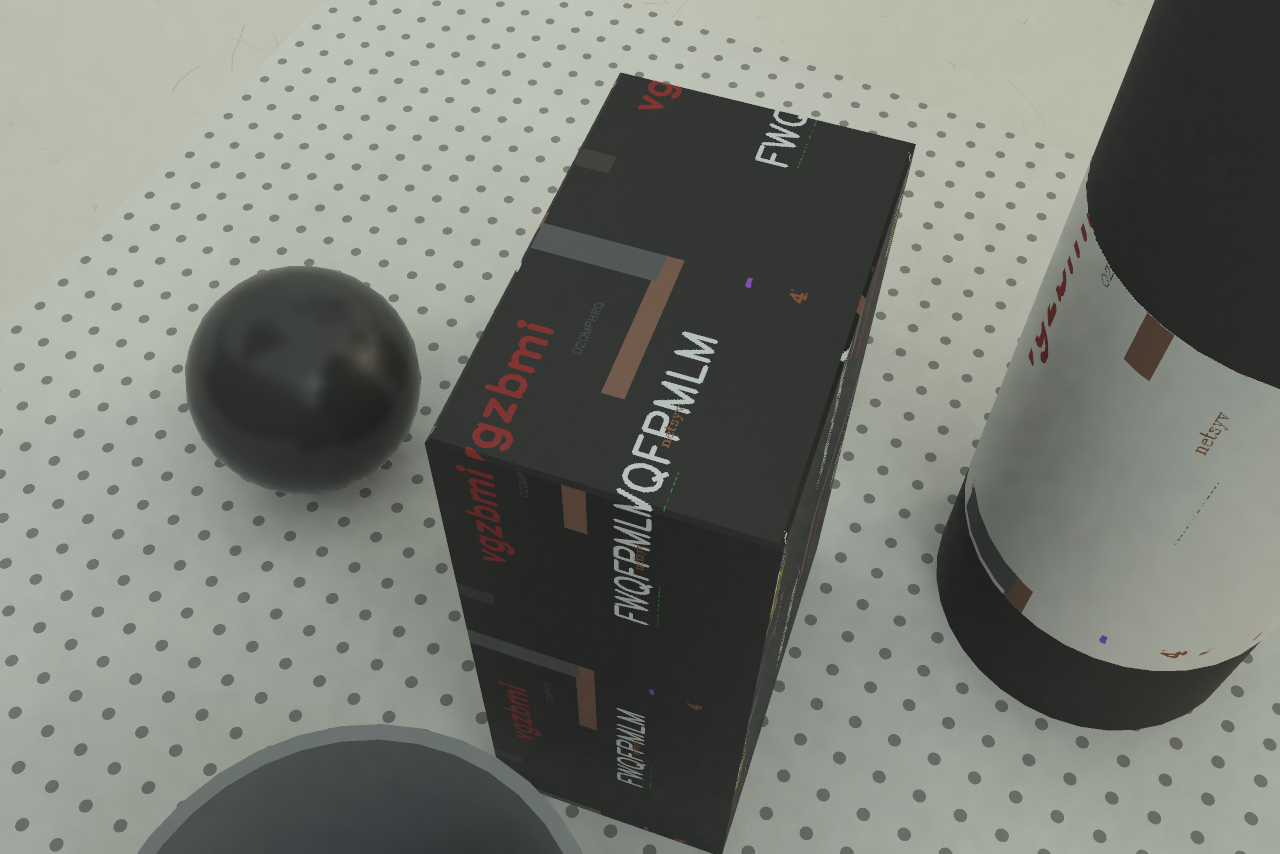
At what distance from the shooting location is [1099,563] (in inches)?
11.97

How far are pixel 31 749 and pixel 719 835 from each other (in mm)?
187

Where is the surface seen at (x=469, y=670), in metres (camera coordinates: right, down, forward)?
(-0.048, 0.068, 0.373)

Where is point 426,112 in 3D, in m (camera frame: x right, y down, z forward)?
(-0.080, -0.118, 0.500)

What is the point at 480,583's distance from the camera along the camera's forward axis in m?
0.257

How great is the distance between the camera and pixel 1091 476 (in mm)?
287

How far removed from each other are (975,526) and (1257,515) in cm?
8.7

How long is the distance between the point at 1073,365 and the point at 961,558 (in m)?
0.099

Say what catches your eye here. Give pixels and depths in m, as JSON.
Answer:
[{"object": "ball", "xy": [302, 380], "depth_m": 0.355}]

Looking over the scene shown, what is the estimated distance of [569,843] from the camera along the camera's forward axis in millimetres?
234

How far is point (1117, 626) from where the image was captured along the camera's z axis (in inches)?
12.53

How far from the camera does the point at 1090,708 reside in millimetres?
355

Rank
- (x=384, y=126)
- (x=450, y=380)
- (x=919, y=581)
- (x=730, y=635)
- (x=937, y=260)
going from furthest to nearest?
(x=384, y=126) → (x=937, y=260) → (x=450, y=380) → (x=919, y=581) → (x=730, y=635)

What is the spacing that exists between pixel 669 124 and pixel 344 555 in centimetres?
18.9

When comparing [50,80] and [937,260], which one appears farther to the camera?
[50,80]

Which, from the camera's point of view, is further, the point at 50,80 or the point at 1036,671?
the point at 50,80

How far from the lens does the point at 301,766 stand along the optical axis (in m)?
0.248

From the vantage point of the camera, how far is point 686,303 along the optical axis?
23.6 centimetres
